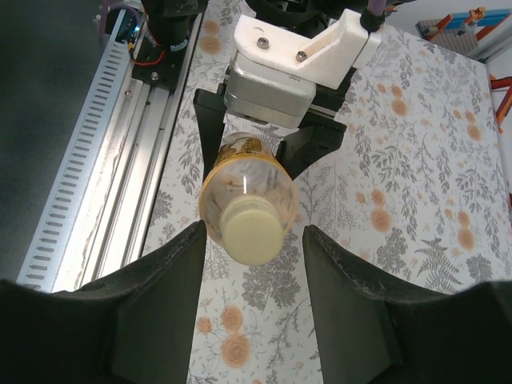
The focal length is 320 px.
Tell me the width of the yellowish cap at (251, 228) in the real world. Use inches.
About 1 inch.

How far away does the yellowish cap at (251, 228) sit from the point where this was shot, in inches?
About 6 inches.

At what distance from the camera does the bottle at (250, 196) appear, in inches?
About 6 inches.

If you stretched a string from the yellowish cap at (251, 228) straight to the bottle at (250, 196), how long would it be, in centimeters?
About 2 centimeters.

